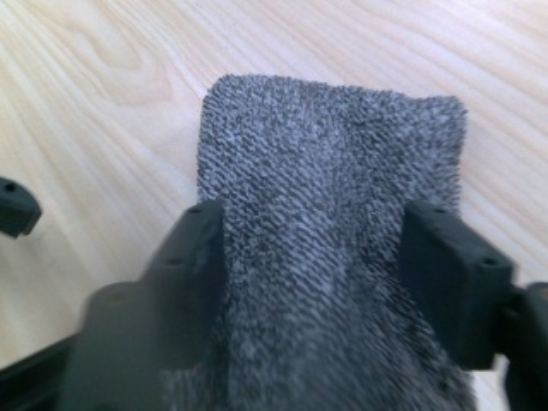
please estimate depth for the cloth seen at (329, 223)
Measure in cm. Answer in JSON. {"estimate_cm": 10.1}
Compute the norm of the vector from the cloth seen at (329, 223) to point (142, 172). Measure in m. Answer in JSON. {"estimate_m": 0.099}
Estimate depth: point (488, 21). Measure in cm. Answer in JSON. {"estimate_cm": 17.7}
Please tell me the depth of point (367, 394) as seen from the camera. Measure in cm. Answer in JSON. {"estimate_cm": 8.2}
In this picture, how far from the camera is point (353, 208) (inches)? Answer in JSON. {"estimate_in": 4.1}
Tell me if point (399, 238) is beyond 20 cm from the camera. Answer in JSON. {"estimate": false}
